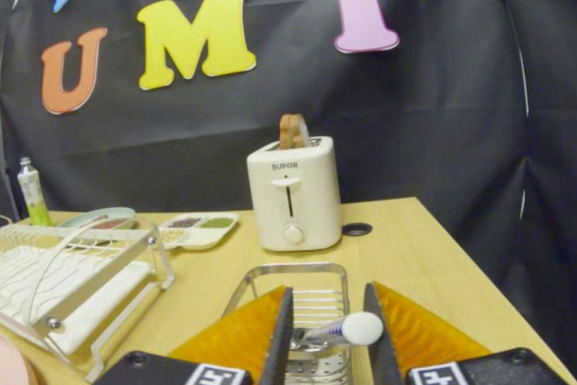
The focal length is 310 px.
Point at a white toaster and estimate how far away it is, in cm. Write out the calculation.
Pixel: (294, 192)
Endpoints: (253, 201), (338, 190)
Span in the image = √((338 - 253)² + (201 - 190)²) = 86 px
Real span ≈ 12.3 cm
Distance from the camera = focal length · real span / span in the image = 310 · 12.3 / 86 = 44.3 cm
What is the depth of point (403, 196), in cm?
77.8
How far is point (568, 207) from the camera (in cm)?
57.9
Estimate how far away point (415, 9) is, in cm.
69.2
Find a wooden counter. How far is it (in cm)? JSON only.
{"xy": [434, 266], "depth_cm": 33.7}
